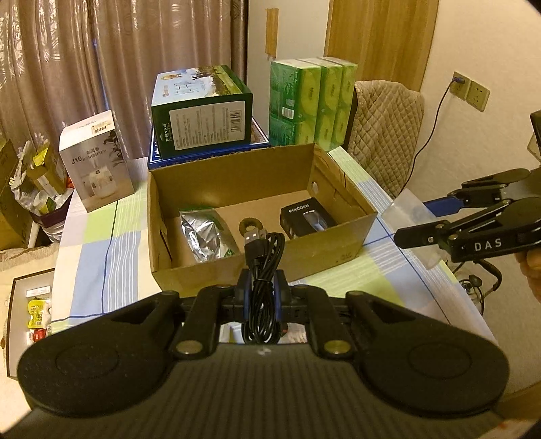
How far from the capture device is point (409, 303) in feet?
1.259

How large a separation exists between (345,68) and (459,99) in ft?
1.748

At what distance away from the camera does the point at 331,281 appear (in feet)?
1.383

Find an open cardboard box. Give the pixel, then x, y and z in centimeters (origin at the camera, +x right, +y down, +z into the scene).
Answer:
(338, 248), at (11.9, 5.5, 39.1)

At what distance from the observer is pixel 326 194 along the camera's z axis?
0.496 m

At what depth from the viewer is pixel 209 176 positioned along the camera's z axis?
1.510 ft

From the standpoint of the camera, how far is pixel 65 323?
1.025 ft

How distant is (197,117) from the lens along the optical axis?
1.495 feet

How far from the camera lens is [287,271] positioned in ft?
1.254

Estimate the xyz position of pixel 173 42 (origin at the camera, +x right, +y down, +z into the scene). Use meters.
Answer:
(-0.497, -0.941, 1.082)

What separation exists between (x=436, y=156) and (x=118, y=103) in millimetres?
1635

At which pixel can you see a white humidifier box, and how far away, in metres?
(96,162), 0.439 metres

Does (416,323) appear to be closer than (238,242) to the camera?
Yes

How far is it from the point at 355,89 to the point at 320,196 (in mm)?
411

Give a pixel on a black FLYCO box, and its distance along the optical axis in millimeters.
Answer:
[306,218], 461 millimeters

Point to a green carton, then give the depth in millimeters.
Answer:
(203, 108), 446 millimeters

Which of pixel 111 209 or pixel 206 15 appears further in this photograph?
pixel 206 15

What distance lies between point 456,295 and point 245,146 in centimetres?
55.9

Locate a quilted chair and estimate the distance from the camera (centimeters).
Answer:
[385,132], 82.6 centimeters

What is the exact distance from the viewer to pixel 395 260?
0.453 meters

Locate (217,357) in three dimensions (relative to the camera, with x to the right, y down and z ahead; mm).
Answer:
(-12, 37, 56)

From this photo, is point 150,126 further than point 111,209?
Yes

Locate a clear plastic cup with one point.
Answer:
[411, 216]
